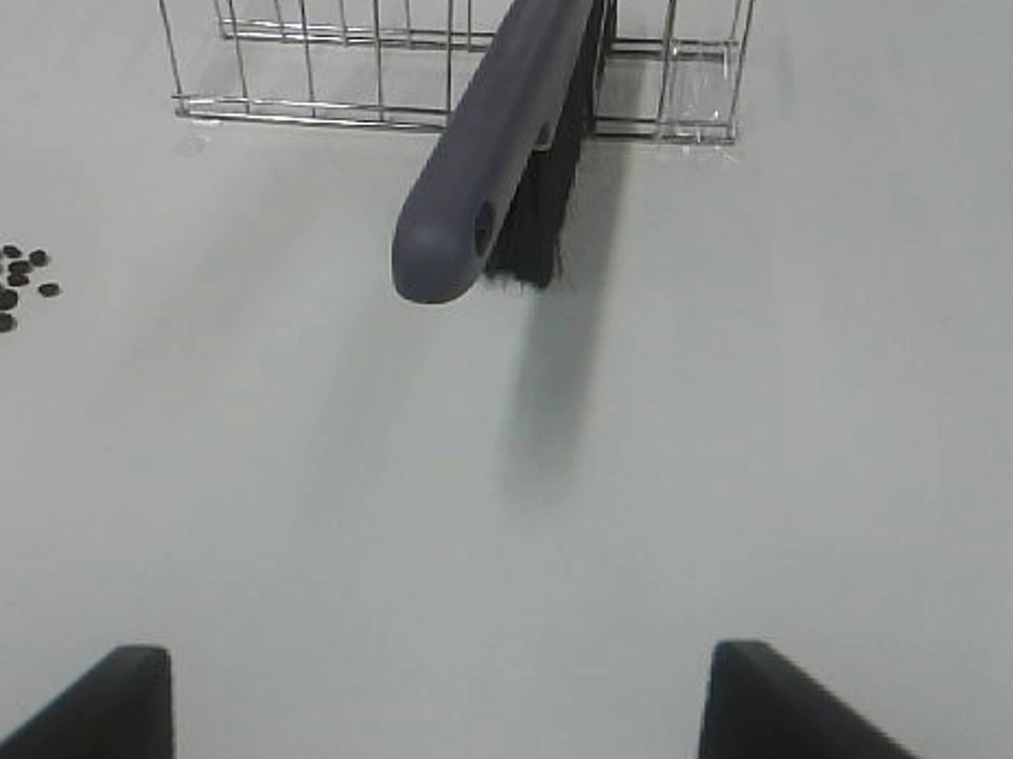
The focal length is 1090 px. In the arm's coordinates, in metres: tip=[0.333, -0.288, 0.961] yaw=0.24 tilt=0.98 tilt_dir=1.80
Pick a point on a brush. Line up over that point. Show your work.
Brush: pixel (499, 125)
Where the gripper would land: below the picture
Gap right in the picture ≈ 0.028 m
Gap up in the picture ≈ 0.248 m
Picture right, in the arm's axes = (cos(yaw), sin(yaw)) = (cos(0.24), sin(0.24)) = (0.971, 0.238)
Picture up, in the arm's axes = (-sin(yaw), cos(yaw)) = (-0.238, 0.971)
Move = gap right * picture right + gap up * picture up = 0.028 * (0.971, 0.238) + 0.248 * (-0.238, 0.971) = (-0.032, 0.247) m
New position = tip + move = (0.333, -0.288) + (-0.032, 0.247) = (0.301, -0.041) m
Distance to move = sqrt((-0.032)^2 + 0.247^2) = 0.249 m
Lined up before moving (within 0.02 m)? 0.249 >= 0.02, so no
